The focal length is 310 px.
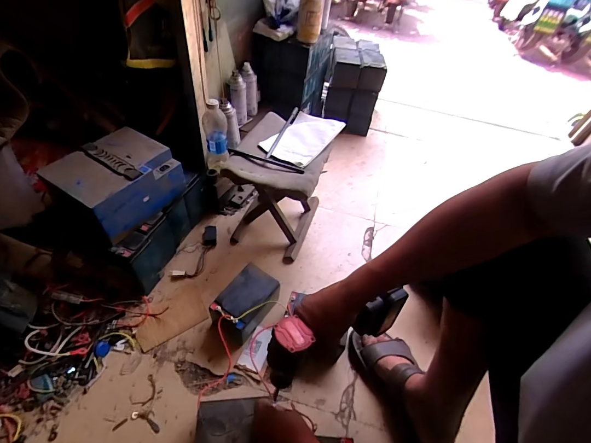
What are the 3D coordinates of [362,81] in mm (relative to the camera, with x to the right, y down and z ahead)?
(289, -605, 1337)

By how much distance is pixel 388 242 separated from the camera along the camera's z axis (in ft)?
3.328

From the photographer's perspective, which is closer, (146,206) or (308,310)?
(308,310)

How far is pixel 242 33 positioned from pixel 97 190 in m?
0.690

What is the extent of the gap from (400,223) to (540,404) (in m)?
0.835

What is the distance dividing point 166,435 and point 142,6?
2.939 ft

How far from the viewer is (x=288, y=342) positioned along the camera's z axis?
1.439 ft

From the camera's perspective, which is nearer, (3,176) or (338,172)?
(3,176)

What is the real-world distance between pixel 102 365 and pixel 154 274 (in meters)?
0.226

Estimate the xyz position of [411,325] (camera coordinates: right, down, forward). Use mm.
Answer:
(309, 276, 824)

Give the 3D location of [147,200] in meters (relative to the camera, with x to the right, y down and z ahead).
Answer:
(-0.344, -0.049, 0.720)

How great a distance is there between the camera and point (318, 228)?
102.4 cm

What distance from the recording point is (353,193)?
1174 mm

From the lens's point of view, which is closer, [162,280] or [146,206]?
[146,206]

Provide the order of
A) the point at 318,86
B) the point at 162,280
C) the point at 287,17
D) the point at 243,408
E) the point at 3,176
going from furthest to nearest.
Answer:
the point at 318,86 > the point at 287,17 > the point at 162,280 > the point at 3,176 > the point at 243,408

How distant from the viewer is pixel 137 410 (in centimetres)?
64.7

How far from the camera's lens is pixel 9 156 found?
0.664 metres

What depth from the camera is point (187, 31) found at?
745 mm

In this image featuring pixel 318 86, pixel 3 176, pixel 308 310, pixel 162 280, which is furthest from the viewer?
pixel 318 86

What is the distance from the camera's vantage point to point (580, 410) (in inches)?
9.64

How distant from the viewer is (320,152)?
31.92 inches

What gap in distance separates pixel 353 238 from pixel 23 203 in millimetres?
870

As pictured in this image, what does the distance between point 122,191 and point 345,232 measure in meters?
0.661
